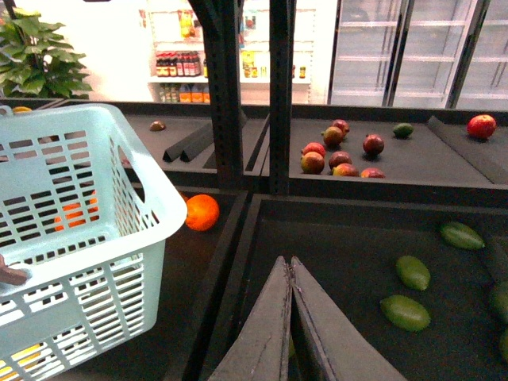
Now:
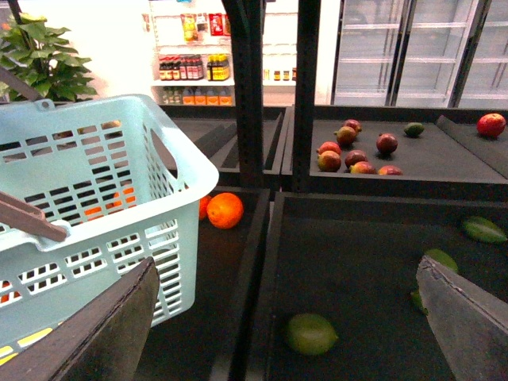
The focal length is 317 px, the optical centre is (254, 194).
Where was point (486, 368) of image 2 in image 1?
on the gripper
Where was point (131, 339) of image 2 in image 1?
on the gripper
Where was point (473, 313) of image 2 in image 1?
on the gripper
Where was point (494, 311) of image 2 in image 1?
on the gripper
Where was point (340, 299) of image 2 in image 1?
hidden
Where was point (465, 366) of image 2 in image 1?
on the gripper
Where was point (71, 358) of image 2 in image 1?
on the gripper
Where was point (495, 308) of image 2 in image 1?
on the gripper
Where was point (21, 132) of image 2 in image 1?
out of view
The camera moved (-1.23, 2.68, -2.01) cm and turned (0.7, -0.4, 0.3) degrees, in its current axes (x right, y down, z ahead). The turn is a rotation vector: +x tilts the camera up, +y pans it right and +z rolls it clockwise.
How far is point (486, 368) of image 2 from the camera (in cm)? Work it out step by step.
Match in image 1: it moves with the camera, so can't triangulate
Depth: about 7.3 cm
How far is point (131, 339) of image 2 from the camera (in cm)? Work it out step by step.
Match in image 1: it moves with the camera, so can't triangulate
Depth: about 8.3 cm
